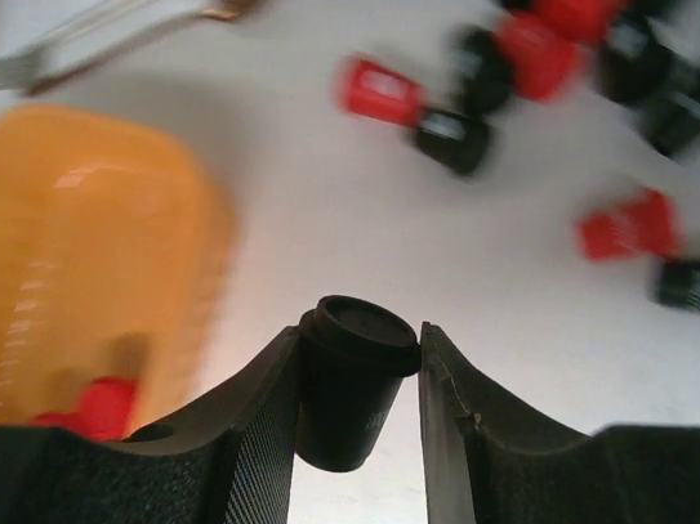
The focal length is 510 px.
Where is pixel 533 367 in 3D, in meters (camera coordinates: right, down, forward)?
(0.100, 0.058, 0.272)

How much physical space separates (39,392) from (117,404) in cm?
10.1

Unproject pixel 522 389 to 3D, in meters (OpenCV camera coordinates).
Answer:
(0.095, 0.070, 0.272)

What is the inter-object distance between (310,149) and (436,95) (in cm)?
8.3

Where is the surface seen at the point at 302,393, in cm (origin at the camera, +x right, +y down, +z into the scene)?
(-1.3, 3.7, 14.3)

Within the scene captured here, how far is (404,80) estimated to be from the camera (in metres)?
0.285

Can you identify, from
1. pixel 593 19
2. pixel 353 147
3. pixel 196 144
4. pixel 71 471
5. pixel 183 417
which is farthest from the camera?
pixel 196 144

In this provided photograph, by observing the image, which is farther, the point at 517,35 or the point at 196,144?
the point at 196,144

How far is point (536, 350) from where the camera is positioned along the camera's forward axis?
273 mm

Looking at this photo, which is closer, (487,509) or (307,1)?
(487,509)

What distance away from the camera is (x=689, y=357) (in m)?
0.255

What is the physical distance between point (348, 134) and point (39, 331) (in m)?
0.247

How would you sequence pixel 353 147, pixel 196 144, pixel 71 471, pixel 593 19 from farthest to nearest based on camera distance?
pixel 196 144
pixel 353 147
pixel 593 19
pixel 71 471

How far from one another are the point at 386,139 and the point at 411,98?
0.033 m

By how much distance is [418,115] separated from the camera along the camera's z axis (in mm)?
282

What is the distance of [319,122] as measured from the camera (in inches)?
12.56

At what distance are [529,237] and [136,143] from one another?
22.6 cm

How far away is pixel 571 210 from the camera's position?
0.910 ft

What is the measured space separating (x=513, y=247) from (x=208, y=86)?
22.3 centimetres

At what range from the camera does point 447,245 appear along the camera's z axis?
11.45 inches

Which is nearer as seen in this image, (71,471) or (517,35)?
(71,471)

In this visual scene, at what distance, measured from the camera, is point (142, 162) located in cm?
32.7

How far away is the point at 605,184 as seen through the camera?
27.5 cm
